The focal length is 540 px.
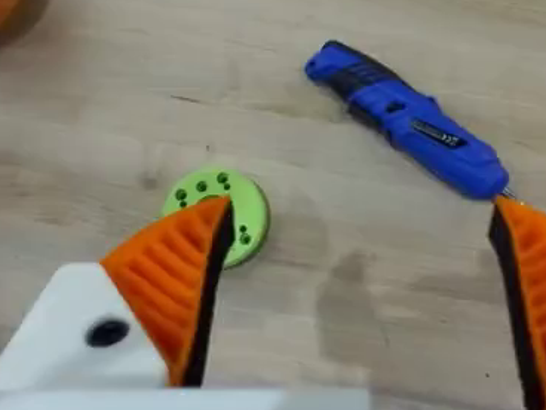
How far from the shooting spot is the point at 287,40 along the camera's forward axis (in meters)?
0.527

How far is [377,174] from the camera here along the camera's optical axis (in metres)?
0.490

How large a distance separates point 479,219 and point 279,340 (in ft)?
0.679

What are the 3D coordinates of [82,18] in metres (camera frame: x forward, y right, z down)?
(0.563, -0.188, -0.186)

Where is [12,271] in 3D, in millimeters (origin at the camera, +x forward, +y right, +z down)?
(525, -229, 58)

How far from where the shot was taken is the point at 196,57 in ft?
1.763

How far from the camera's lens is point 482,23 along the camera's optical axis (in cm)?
50.0

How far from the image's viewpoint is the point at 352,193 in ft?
1.610

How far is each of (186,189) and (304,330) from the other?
6.36 inches

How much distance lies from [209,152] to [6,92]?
0.688 feet

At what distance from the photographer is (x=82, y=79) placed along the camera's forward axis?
1.806 feet

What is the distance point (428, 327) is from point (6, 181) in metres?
0.407

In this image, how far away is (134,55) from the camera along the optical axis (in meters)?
0.547

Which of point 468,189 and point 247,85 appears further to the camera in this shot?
point 247,85

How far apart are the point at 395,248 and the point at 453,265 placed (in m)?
0.053

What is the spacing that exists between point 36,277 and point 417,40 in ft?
1.356

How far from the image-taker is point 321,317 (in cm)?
47.6

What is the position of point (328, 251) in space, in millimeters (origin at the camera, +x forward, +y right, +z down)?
(485, 50, 42)

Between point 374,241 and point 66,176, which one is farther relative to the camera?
point 66,176

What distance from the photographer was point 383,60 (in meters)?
0.509

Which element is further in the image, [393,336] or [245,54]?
[245,54]
